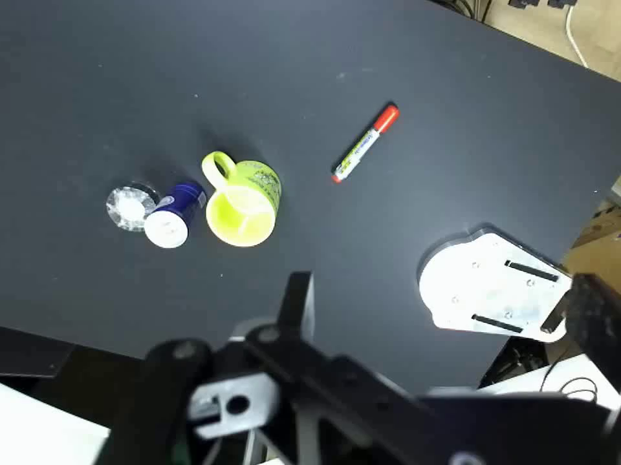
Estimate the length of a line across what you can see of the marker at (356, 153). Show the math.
Physical span ≈ 13.2 cm
Opposite edges: (334, 180), (396, 107)
Apparent span = √((396 − 334)² + (180 − 107)²) = 96 px
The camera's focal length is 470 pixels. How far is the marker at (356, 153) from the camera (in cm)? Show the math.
Depth = focal length × physical span ÷ apparent span = 470 × 13.2 ÷ 96 = 64.6 cm
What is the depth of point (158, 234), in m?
0.602
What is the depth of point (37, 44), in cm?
58.9
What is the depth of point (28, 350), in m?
1.034
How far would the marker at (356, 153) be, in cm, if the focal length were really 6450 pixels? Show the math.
Depth = focal length × physical span ÷ apparent span = 6450 × 13.2 ÷ 96 = 886.9 cm
